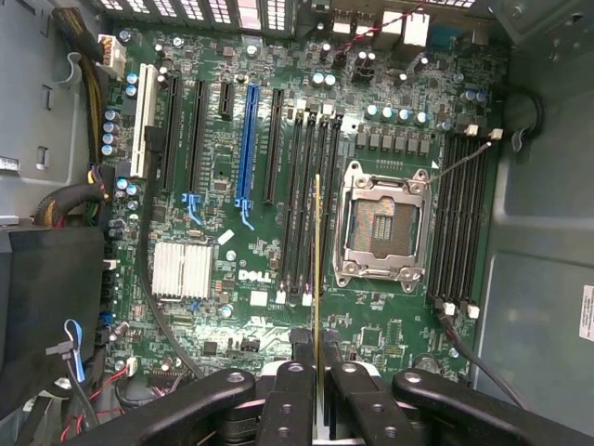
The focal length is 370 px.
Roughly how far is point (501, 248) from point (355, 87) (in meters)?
0.176

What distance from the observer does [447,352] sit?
312mm

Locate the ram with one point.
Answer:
(317, 251)

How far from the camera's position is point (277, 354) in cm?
30.5

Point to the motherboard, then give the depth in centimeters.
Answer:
(223, 209), 29.7 centimeters

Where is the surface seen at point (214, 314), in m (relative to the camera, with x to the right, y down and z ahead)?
(-0.067, 0.071, 0.300)

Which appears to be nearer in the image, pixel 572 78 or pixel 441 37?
pixel 572 78

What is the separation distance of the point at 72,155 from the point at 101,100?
0.049 meters

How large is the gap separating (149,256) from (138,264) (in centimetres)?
1.1

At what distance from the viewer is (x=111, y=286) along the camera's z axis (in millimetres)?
295

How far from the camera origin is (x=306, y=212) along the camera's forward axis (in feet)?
0.978

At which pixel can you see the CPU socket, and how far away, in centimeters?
(382, 223), 30.1 centimeters

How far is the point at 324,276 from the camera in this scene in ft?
0.995

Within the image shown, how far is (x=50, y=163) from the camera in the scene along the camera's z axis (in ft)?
0.791

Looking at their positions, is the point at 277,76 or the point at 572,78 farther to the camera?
the point at 277,76

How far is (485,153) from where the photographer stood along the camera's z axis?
0.305m

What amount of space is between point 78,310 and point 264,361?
14.5 cm

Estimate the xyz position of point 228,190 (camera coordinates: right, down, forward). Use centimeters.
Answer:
(-5.5, -3.0, 29.7)

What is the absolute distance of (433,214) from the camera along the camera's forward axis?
305 millimetres

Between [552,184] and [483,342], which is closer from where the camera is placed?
[552,184]
